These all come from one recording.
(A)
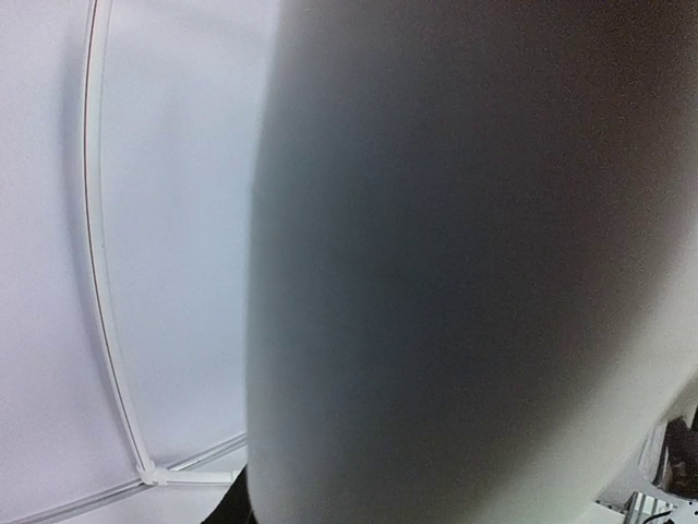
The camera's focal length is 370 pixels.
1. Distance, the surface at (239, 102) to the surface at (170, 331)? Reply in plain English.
~0.396 m
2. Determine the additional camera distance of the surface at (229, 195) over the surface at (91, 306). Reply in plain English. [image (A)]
Estimated 0.120 m.
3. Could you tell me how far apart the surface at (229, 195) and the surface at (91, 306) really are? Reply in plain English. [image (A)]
Straight line: 0.287 m.
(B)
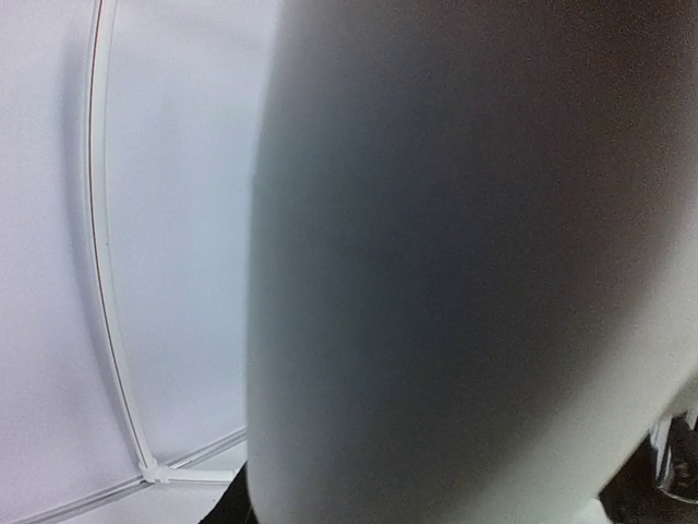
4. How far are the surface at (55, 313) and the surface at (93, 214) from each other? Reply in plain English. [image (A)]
0.164 m or so.
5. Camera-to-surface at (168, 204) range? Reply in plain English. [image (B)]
Estimated at 0.527 m.
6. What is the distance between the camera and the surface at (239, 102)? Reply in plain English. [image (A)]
It's roughly 0.555 m from the lens.
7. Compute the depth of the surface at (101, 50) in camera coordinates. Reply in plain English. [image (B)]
It's roughly 0.390 m from the lens.
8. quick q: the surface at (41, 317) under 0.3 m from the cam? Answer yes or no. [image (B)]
no
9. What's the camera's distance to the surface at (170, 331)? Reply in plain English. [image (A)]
The camera is 0.574 m from the surface at (170, 331).
